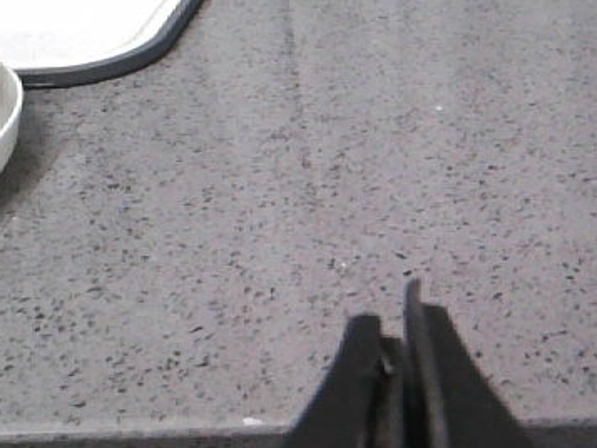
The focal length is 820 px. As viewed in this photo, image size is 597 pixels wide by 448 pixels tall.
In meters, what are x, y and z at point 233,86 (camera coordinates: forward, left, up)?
(0.369, 0.029, 0.062)

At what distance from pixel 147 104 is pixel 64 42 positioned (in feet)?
0.266

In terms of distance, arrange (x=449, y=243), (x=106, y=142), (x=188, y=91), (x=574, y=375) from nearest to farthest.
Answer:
(x=574, y=375), (x=449, y=243), (x=106, y=142), (x=188, y=91)

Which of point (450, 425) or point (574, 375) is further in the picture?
point (574, 375)

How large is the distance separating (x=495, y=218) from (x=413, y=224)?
2.7 cm

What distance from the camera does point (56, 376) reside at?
0.745ft

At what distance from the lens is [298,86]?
14.27 inches

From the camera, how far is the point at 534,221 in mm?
259

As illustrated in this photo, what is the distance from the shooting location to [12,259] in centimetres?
27.4

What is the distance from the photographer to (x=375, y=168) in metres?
0.297

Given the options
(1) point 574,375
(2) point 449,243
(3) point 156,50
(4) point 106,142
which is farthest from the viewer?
(3) point 156,50

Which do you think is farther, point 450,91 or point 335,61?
point 335,61

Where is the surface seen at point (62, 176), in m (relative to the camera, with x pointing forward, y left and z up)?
(0.316, 0.086, 0.018)

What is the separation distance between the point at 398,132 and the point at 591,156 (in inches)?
2.88

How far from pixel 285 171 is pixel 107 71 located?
0.417 feet

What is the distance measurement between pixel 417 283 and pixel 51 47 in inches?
9.97

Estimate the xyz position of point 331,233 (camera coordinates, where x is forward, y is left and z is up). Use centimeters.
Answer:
(26.6, -1.1, -0.3)

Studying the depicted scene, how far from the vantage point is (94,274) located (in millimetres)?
262

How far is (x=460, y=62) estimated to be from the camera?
1.201 feet

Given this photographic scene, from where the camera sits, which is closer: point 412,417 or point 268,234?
point 412,417

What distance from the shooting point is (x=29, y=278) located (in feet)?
0.870

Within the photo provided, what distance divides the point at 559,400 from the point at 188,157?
172 millimetres

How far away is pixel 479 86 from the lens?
34.4 cm
